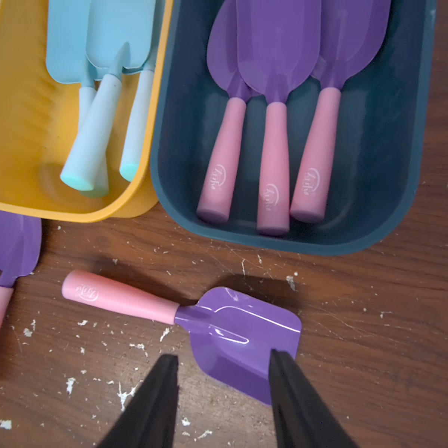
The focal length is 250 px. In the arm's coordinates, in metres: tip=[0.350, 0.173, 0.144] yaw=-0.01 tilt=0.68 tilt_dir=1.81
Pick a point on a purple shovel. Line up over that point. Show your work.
Purple shovel: at (234, 325)
Going straight down, the gripper lands at: (242, 320)
Offset right in the image: about -0.007 m
Offset up in the image: about -0.004 m
Image right, in the arm's axes = (cos(yaw), sin(yaw)) = (cos(-0.01), sin(-0.01)) = (1.000, -0.010)
Image up, in the arm's axes = (-sin(yaw), cos(yaw)) = (0.010, 1.000)
Move = offset right * image right + offset up * image up = -0.007 * (1.000, -0.010) + (-0.004) * (0.010, 1.000) = (-0.007, -0.004) m
Goal = tip + move = (0.350, 0.173) + (-0.007, -0.004) = (0.343, 0.169) m
Distance to move = sqrt((-0.007)^2 + (-0.004)^2) = 0.008 m
Lined up to begin with (within 0.02 m)? 0.008 < 0.02, so yes
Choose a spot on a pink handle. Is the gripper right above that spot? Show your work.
Pink handle: at (92, 290)
Going straight down, the gripper lands at: (242, 320)
Offset right in the image: about -0.130 m
Offset up in the image: about 0.021 m
Image right, in the arm's axes = (cos(yaw), sin(yaw)) = (cos(-0.01), sin(-0.01)) = (1.000, -0.010)
Image up, in the arm's axes = (-sin(yaw), cos(yaw)) = (0.010, 1.000)
Move = offset right * image right + offset up * image up = -0.130 * (1.000, -0.010) + 0.021 * (0.010, 1.000) = (-0.130, 0.022) m
Goal = tip + move = (0.350, 0.173) + (-0.130, 0.022) = (0.220, 0.195) m
Distance to move = sqrt((-0.130)^2 + 0.022^2) = 0.132 m
Lined up (within 0.02 m)? 0.132 >= 0.02, so no
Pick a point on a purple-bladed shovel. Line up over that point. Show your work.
Purple-bladed shovel: at (354, 21)
Going straight down, the gripper lands at: (242, 320)
Offset right in the image: about 0.093 m
Offset up in the image: about 0.222 m
Image right, in the arm's axes = (cos(yaw), sin(yaw)) = (cos(-0.01), sin(-0.01)) = (1.000, -0.010)
Image up, in the arm's axes = (-sin(yaw), cos(yaw)) = (0.010, 1.000)
Move = offset right * image right + offset up * image up = 0.093 * (1.000, -0.010) + 0.222 * (0.010, 1.000) = (0.095, 0.221) m
Goal = tip + move = (0.350, 0.173) + (0.095, 0.221) = (0.445, 0.394) m
Distance to move = sqrt(0.095^2 + 0.221^2) = 0.241 m
Lined up to begin with (within 0.02 m)? 0.241 >= 0.02, so no
